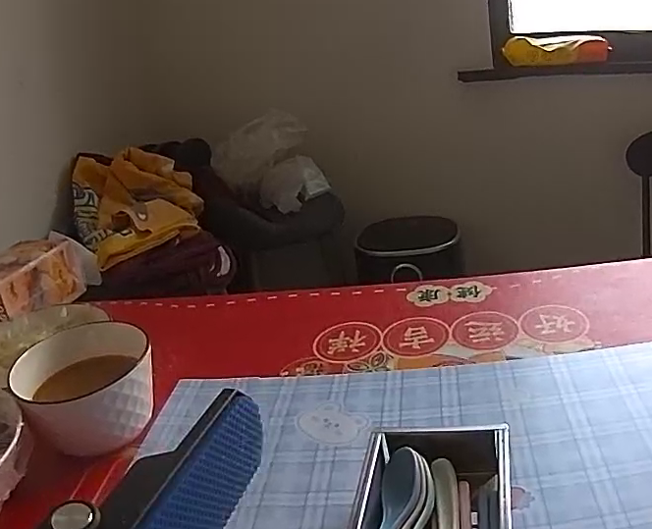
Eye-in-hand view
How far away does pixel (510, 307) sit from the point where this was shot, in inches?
It's about 25.4 inches away.
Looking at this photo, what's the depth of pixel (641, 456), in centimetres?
About 38.3 centimetres.
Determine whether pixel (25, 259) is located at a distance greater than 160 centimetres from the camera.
No
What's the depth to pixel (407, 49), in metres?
Somewhere near 1.325 metres.
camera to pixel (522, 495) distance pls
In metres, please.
Somewhere near 0.383 metres.
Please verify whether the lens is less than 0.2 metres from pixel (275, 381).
No
